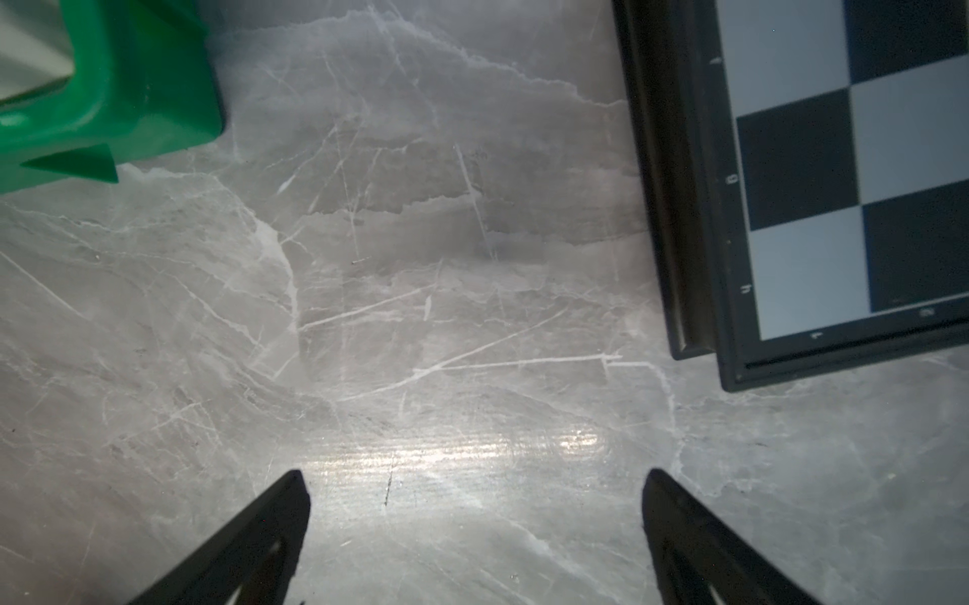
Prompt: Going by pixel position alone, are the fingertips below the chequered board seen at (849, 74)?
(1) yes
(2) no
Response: (1)

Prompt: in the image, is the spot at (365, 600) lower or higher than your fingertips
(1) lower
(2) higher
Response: (1)

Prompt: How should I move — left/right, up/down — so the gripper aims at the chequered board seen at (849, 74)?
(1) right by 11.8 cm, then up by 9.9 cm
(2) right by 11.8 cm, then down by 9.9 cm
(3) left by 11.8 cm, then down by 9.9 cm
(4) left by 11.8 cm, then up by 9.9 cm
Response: (1)

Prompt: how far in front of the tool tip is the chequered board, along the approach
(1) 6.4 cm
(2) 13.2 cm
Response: (1)

